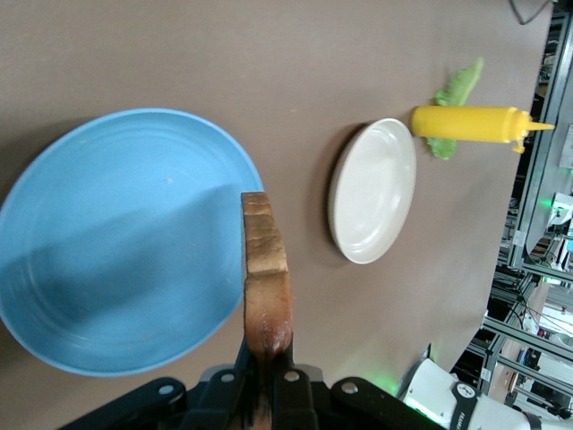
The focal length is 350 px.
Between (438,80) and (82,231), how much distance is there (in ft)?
1.95

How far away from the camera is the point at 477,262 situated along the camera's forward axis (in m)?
1.14

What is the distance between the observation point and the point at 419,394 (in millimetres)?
825

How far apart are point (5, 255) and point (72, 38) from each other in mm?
137

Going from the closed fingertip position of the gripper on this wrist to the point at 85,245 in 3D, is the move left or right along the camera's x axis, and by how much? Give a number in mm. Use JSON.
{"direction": "left", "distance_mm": 130}

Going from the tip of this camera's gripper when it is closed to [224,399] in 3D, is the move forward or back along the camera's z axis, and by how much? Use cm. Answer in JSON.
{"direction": "back", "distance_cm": 6.0}

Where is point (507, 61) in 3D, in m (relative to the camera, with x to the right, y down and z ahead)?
(0.547, -0.395, 0.863)

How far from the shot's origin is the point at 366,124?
468 mm

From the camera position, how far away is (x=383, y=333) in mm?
684

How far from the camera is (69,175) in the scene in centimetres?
21.8

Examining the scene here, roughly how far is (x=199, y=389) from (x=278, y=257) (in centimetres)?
6.1

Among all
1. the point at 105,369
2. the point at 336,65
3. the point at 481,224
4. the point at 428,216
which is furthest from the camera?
the point at 481,224

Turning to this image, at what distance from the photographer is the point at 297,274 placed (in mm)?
435

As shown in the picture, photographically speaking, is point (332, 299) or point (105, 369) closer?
point (105, 369)

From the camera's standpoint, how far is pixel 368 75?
17.56 inches

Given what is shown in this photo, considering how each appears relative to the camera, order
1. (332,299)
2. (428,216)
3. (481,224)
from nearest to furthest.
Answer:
(332,299) → (428,216) → (481,224)

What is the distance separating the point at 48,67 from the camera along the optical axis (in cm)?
20.8

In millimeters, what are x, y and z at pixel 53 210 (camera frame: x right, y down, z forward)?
(-149, -5, 216)

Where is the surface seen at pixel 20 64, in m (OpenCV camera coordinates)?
(-0.155, -0.089, 0.199)

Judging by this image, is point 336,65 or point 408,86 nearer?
point 336,65

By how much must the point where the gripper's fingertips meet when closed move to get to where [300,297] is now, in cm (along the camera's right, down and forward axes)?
(2.5, 4.0, 28.7)

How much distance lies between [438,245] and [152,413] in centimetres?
80.0

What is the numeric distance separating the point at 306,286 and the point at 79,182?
0.990ft

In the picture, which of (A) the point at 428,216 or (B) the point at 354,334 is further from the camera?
(A) the point at 428,216

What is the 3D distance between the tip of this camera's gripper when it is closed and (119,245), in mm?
152

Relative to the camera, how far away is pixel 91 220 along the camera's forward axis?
236 millimetres

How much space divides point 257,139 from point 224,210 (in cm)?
7.8
